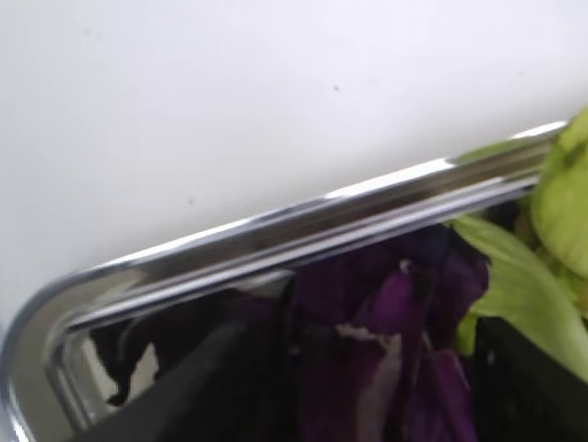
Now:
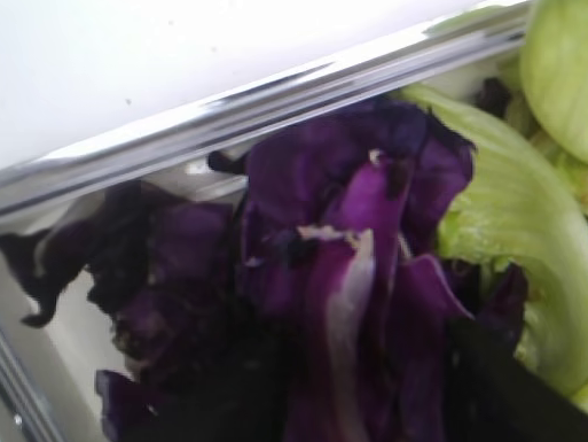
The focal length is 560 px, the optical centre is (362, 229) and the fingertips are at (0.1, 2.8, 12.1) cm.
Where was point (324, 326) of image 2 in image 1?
[356, 417]
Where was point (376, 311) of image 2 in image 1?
[401, 405]
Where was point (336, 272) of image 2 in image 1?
[368, 370]
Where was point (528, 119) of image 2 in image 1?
[535, 237]
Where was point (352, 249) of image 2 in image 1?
[383, 351]
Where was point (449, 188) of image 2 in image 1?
[468, 296]
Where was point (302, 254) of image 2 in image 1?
[339, 349]
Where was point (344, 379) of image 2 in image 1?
out of view
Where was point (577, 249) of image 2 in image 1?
[576, 351]
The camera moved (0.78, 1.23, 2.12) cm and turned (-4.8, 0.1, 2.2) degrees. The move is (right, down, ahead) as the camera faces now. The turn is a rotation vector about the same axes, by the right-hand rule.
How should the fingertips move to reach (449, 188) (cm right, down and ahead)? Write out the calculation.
In image 1: (468, 296)
Lens distortion: small
With the camera's turn undone = (468, 296) rotated by (4.8, -0.1, -2.2) degrees = (468, 245)
Disparity in y = 245 - 188 = 57 px
Pixels from centre = 245 - 229 = 16 px
Depth = (focal length * move down - pixels from centre * move ahead) / disparity = (560 * 1.23 - 16 * 2.12) / 57 = (688.8 - 33.92) / 57 = 654.88 / 57 = 11.5 cm
Right of the camera = (x - centre x) * depth / focal length = (449 - 362) * 11.5 / 560 = 1.8 cm
Down from the camera = (y - centre y) * depth / focal length = (188 - 229) * 11.5 / 560 = -0.8 cm
Offset = (right, down, depth) - fingertips = (1.8, -0.8, 11.5) - (0.1, 2.8, 12.1) = (1.7, -3.6, -0.6) cm
Between the fingers? no
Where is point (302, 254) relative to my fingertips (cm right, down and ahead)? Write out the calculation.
In image 1: (339, 349)
Lens distortion: small
With the camera's turn undone = (339, 349) rotated by (4.8, -0.1, -2.2) degrees = (342, 301)
Disparity in y = 301 - 254 = 47 px
Pixels from centre = 301 - 229 = 72 px
Depth = (focal length * move down - pixels from centre * move ahead) / disparity = (560 * 1.23 - 72 * 2.12) / 47 = (688.8 - 152.64) / 47 = 536.16 / 47 = 11.4 cm
Right of the camera = (x - centre x) * depth / focal length = (302 - 362) * 11.4 / 560 = -1.2 cm
Down from the camera = (y - centre y) * depth / focal length = (254 - 229) * 11.4 / 560 = 0.5 cm
Offset = (right, down, depth) - fingertips = (-1.2, 0.5, 11.4) - (0.1, 2.8, 12.1) = (-1.3, -2.3, -0.7) cm
Between the fingers? no
